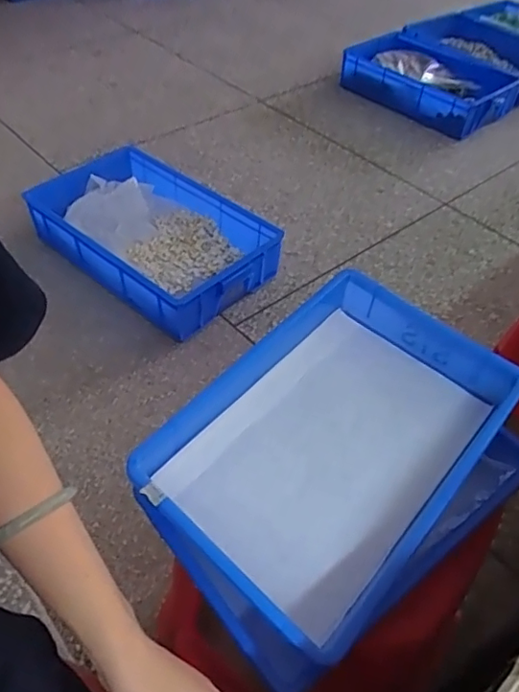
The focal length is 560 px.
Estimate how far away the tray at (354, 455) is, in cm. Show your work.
Endpoints: (227, 631), (518, 372)
Actual size ≈ 40.7 cm
Size in pixels = √((518 - 227)² + (631 - 372)²) = 390 px
Depth = focal length × actual size / size in pixels = 560 × 40.7 / 390 = 58.4 cm
